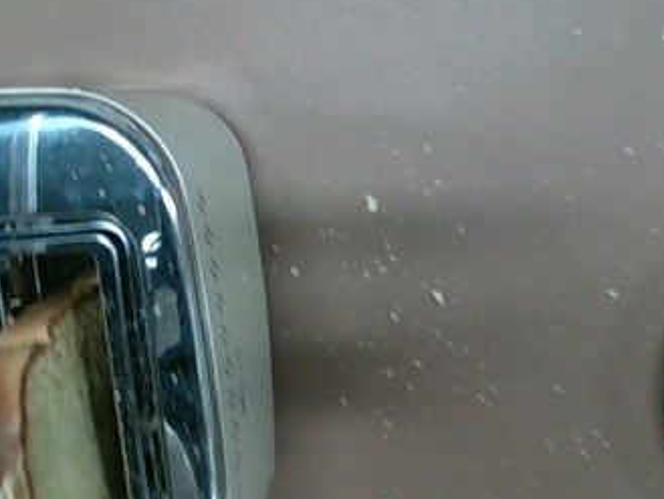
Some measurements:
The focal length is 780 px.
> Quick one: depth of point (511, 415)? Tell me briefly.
From the viewpoint of this photo, point (511, 415) is 46.4 cm away.
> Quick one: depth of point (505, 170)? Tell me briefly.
From the viewpoint of this photo, point (505, 170) is 43.8 cm away.
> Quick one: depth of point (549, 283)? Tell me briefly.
From the viewpoint of this photo, point (549, 283) is 44.9 cm away.
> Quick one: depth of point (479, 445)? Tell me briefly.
From the viewpoint of this photo, point (479, 445) is 46.8 cm away.
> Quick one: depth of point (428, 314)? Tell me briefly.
From the viewpoint of this photo, point (428, 314) is 45.4 cm away.
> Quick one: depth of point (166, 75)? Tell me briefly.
From the viewpoint of this photo, point (166, 75) is 43.2 cm away.
